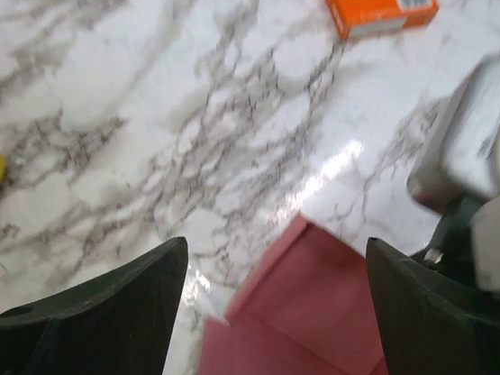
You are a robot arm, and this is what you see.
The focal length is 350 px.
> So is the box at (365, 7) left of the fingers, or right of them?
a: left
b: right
b: right
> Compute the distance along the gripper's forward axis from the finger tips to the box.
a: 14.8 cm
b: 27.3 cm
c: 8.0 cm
b: 27.3 cm
